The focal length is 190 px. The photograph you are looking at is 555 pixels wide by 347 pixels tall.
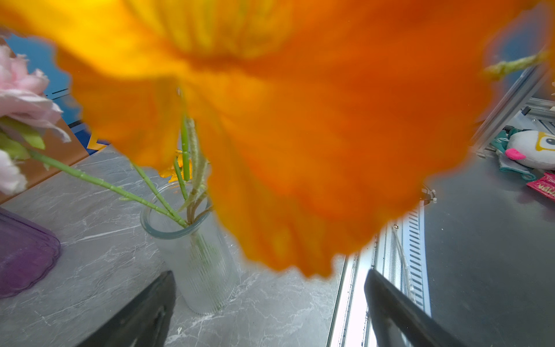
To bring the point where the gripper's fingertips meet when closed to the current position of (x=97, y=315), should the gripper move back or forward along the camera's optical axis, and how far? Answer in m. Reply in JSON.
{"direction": "forward", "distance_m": 0.203}

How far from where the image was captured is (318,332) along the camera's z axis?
0.288 m

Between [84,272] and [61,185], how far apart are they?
26.6cm

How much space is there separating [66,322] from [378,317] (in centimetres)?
43.6

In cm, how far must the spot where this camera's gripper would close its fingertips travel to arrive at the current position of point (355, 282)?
31.5

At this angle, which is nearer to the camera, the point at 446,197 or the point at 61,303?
the point at 61,303

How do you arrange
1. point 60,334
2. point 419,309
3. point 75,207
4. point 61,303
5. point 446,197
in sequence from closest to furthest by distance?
point 419,309
point 60,334
point 61,303
point 75,207
point 446,197

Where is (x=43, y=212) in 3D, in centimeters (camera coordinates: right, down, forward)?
(-49.5, 8.8, 42.3)

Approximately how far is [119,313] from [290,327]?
29.8cm

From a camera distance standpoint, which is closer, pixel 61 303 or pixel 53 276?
pixel 61 303

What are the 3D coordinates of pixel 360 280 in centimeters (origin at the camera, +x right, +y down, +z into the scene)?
(15.8, 18.2, 34.0)

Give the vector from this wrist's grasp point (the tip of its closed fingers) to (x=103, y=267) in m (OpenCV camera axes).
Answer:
(-0.297, 0.112, 0.252)

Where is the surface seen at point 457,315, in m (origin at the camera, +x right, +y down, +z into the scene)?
(0.294, 0.214, 0.305)

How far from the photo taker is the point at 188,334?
28.4 centimetres

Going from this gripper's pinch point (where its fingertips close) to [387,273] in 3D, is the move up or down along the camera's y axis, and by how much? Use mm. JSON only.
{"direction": "down", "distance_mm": 123}

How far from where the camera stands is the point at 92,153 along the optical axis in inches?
23.36

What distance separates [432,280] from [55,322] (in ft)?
1.994

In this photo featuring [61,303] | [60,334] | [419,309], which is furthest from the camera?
[61,303]

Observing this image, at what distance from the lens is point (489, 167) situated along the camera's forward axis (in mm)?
548

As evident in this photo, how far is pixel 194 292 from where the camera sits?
25.1 cm

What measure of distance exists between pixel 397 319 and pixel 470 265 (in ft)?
1.456

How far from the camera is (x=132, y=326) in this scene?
63 millimetres

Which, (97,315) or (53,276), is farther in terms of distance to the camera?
(53,276)

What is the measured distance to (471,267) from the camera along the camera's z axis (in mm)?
356

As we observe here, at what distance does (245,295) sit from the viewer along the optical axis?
321mm

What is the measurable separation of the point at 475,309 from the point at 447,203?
0.725 ft

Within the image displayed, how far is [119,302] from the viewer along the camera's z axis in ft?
1.013
